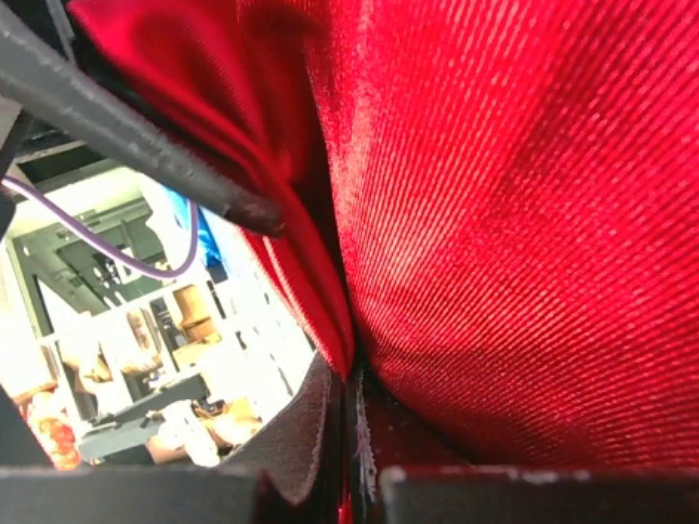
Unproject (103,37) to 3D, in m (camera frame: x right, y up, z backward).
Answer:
(-0.042, 0.038, -0.100)

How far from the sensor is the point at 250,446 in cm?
8.6

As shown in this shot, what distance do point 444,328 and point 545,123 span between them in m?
0.04

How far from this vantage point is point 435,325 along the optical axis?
0.306 feet

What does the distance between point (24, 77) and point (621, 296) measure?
3.40 inches

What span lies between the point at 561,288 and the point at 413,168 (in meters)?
0.03

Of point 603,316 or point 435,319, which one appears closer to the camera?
point 603,316

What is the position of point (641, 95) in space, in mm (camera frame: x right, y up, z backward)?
(27, 16, -54)

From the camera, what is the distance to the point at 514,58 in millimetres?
61

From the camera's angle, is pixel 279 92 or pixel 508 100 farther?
pixel 279 92

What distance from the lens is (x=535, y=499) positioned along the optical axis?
3.3cm

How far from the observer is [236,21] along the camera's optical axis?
0.10 meters

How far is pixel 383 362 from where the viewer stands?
0.374ft

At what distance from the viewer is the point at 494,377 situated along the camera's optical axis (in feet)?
0.29

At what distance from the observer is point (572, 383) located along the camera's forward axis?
77mm

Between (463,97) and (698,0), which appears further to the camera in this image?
(463,97)

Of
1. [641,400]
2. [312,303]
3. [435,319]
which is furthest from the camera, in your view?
[312,303]

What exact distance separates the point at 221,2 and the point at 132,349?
12.045 ft

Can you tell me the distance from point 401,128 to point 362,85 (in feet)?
0.04

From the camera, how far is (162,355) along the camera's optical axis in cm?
345.5

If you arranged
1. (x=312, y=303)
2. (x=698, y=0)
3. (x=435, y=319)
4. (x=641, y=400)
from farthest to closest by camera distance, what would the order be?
1. (x=312, y=303)
2. (x=435, y=319)
3. (x=641, y=400)
4. (x=698, y=0)

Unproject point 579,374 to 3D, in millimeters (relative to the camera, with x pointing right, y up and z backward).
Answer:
(30, -15, -75)
